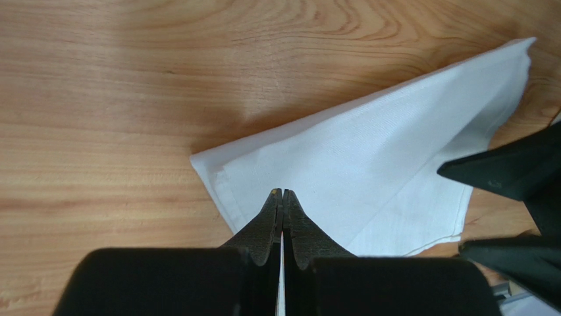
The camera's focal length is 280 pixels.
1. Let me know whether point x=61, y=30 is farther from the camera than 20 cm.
No
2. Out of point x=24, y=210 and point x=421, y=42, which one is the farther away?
Point x=421, y=42
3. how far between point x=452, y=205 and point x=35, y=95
36 cm
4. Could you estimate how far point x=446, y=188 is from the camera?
29 cm
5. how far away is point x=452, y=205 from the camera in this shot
32 cm
